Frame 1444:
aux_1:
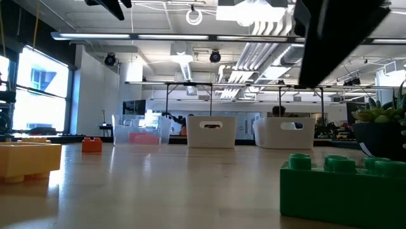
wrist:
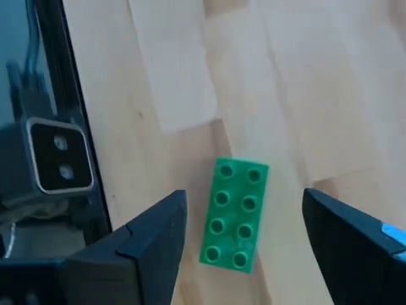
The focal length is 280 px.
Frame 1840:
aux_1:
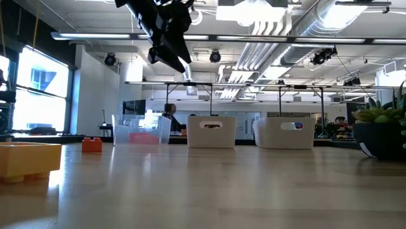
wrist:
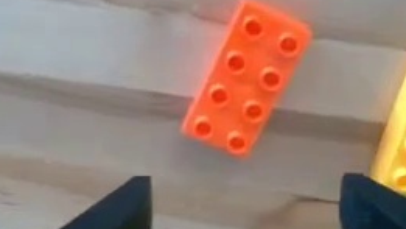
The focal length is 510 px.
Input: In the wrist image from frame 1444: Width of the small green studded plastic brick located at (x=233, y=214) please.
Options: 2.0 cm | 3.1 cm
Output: 3.1 cm
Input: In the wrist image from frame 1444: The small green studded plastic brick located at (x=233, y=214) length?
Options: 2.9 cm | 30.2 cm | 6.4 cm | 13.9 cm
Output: 6.4 cm
